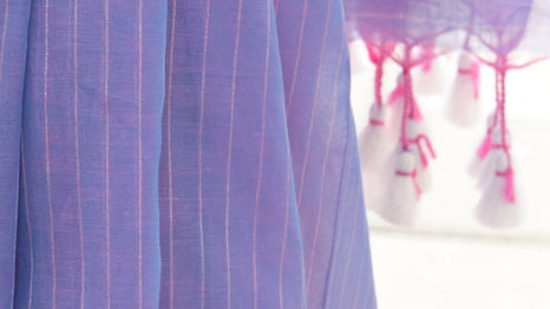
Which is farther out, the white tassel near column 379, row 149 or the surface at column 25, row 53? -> The white tassel near column 379, row 149
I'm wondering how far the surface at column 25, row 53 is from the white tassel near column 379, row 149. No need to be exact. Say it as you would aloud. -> Fifty-one centimetres
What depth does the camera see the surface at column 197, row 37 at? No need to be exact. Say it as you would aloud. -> One hundred fifty centimetres
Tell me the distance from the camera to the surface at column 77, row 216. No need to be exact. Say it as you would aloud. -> One hundred forty-eight centimetres
